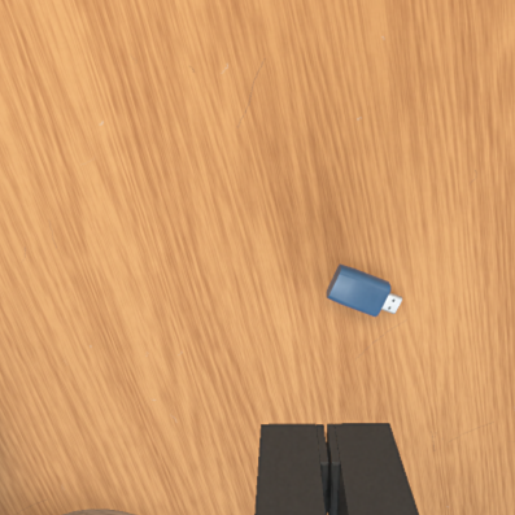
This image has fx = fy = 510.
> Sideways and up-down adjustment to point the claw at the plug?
Correction is 21 millimetres right and 14 millimetres up.
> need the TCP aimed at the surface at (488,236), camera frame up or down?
That's a move up.
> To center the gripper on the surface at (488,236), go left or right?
From what I can see, right.
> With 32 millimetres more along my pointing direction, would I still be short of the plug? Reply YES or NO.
YES
